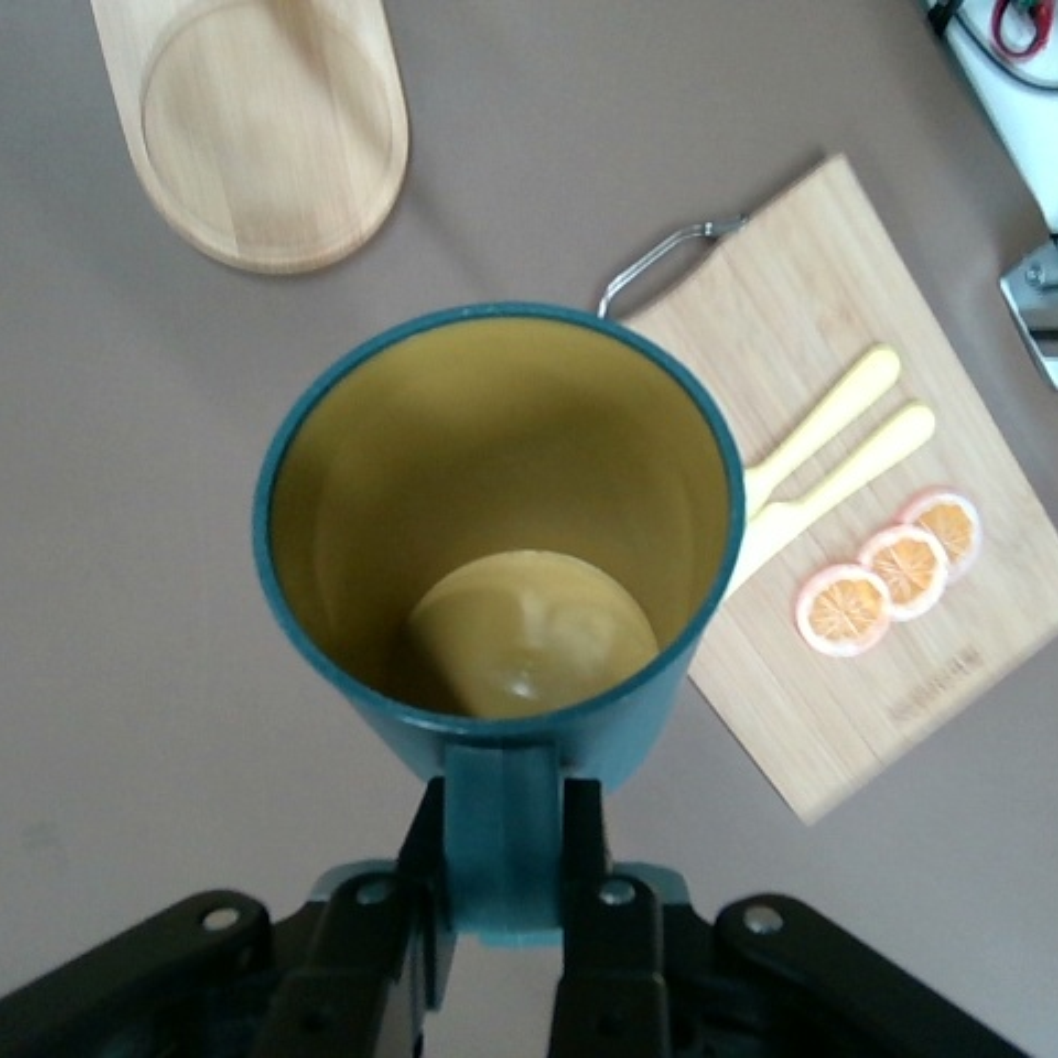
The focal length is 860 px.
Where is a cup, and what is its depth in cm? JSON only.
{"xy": [499, 519], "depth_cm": 21.0}
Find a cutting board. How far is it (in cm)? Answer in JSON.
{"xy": [263, 115], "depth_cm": 42.2}
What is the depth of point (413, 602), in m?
0.223
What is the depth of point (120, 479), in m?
0.457
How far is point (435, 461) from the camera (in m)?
0.184
